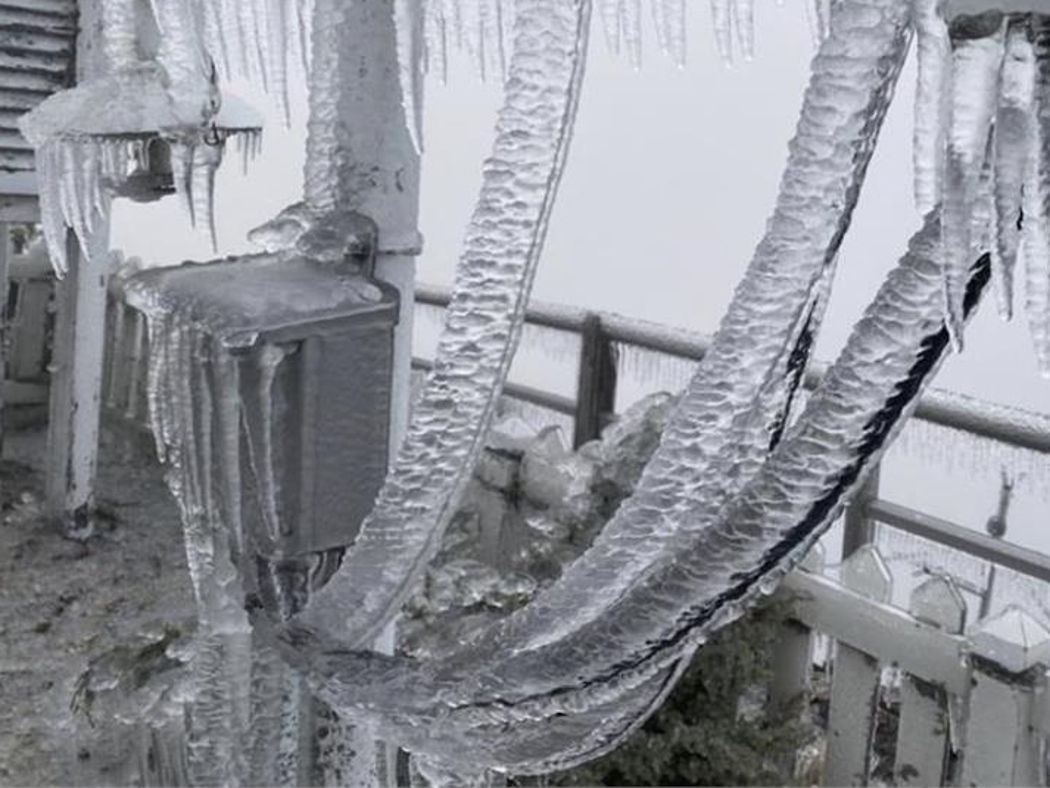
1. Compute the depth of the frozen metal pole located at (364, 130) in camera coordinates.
7.4 ft
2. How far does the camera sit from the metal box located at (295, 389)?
6.6 ft
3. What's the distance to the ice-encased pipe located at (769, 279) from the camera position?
5.6 ft
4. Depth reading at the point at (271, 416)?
6.6 ft
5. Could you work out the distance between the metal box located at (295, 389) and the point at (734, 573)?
2.2 ft
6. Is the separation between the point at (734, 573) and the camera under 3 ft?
nope
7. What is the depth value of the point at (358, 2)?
7.1 ft
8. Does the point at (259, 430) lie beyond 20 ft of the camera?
nope
